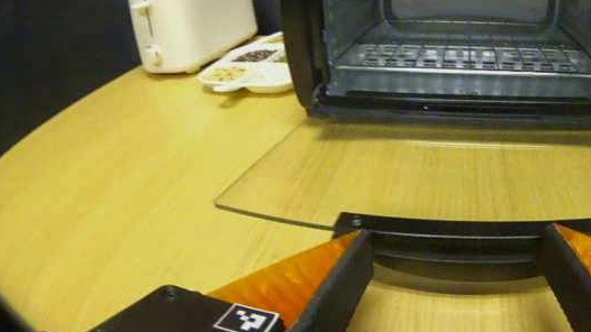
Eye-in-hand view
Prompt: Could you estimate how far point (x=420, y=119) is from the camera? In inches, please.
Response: 11.1 inches

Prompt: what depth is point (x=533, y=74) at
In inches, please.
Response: 9.5 inches

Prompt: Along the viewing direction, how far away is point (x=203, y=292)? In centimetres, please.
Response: 19.4 centimetres

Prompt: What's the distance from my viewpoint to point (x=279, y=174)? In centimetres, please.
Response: 27.6 centimetres

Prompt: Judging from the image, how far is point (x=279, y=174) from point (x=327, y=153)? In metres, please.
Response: 0.044 metres

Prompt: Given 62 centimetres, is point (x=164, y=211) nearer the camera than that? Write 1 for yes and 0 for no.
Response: 1

